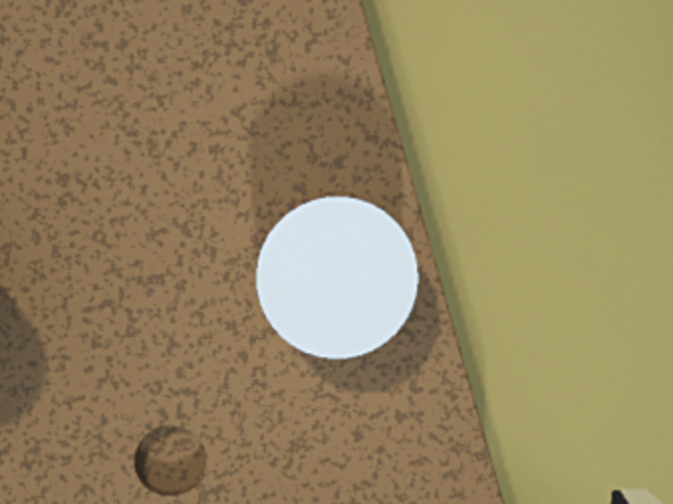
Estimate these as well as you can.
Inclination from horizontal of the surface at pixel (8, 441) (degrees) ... 0
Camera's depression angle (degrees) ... 85
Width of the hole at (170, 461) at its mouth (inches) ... 0.5
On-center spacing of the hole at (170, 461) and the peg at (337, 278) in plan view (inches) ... 1.8
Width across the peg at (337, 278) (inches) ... 1.1
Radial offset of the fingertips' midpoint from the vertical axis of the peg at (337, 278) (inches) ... 1.3
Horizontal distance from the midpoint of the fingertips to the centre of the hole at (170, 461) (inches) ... 0.7
